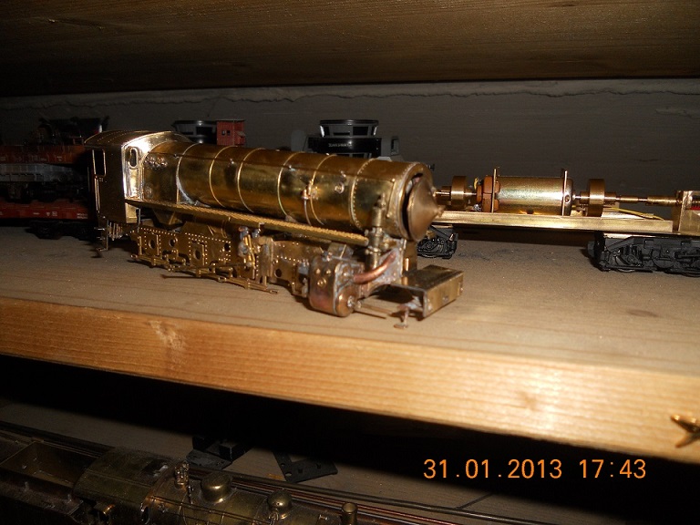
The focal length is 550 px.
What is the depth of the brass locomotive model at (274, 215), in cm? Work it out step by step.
Opposite edges: (99, 229), (464, 274)
Real size ≈ 12.8 cm
Size in pixels = √((464 − 99)² + (274 − 229)²) = 368 px
Distance = focal length × real size / size in pixels = 550 × 12.8 / 368 = 19.1 cm
